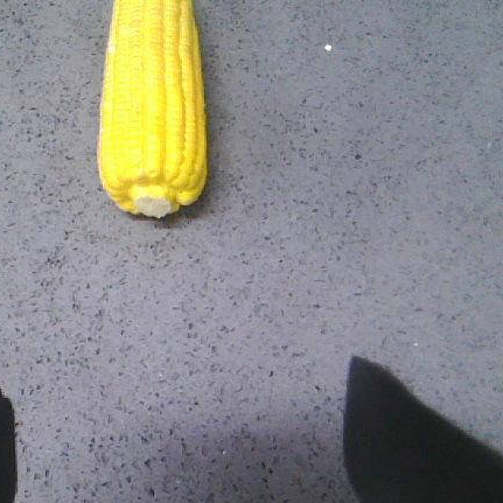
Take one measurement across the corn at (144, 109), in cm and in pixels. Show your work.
True span ≈ 4.8 cm
Edge pixels: (102, 109), (203, 109)
Span in the image = 203 − 102 = 101 px
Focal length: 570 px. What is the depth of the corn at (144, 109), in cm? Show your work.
Depth = focal length × true span ÷ span in the image = 570 × 4.8 ÷ 101 = 27.1 cm
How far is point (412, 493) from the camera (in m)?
0.090
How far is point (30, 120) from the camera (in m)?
0.311
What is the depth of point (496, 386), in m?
0.254
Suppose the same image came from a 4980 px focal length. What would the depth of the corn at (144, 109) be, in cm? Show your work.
Depth = focal length × true span ÷ span in the image = 4980 × 4.8 ÷ 101 = 236.7 cm
